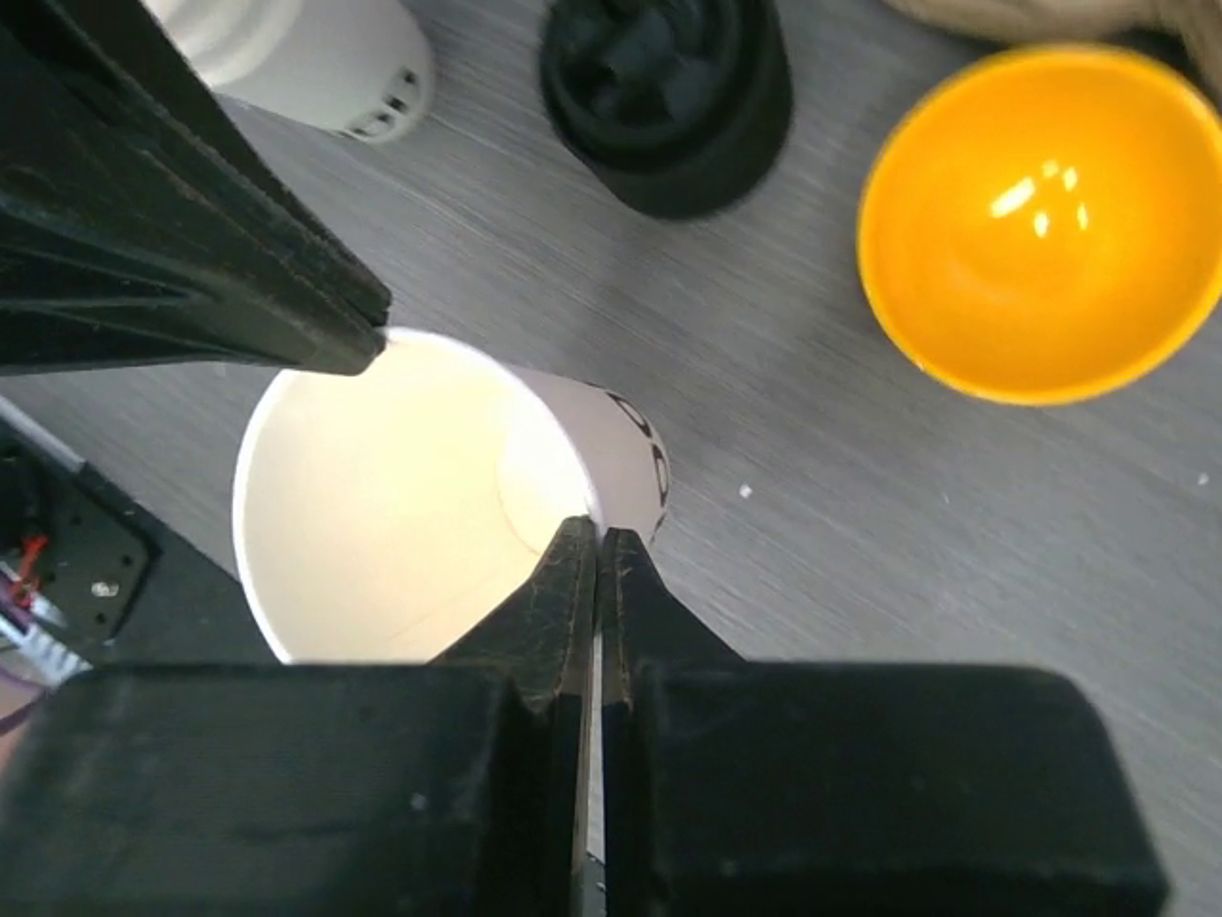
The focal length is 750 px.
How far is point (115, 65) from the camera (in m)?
0.093
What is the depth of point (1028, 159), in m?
0.261
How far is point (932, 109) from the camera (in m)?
0.244
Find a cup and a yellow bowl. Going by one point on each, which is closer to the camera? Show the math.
Cup: at (405, 488), depth ≈ 20.1 cm
Yellow bowl: at (1041, 214), depth ≈ 26.6 cm
Compare the depths: 20.1 < 26.6
Closer to the camera: cup
